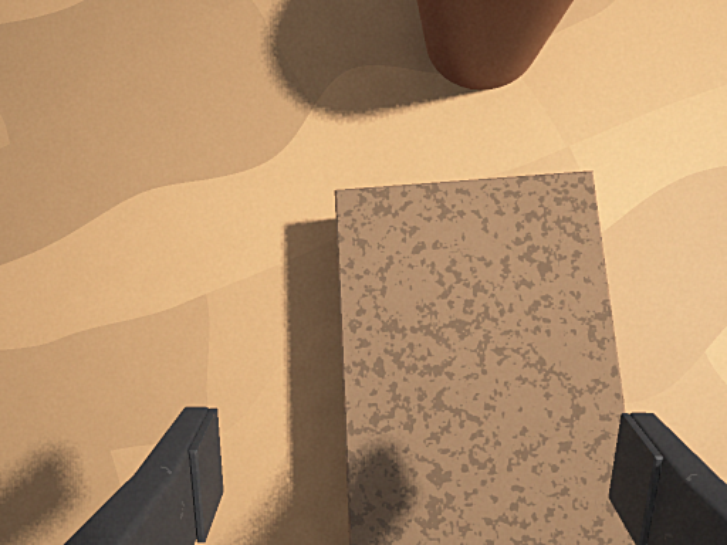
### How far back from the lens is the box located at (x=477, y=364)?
~0.192 m

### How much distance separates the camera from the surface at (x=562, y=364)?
~0.190 m

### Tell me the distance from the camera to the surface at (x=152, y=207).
~0.249 m

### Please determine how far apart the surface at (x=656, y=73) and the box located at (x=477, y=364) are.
~0.147 m

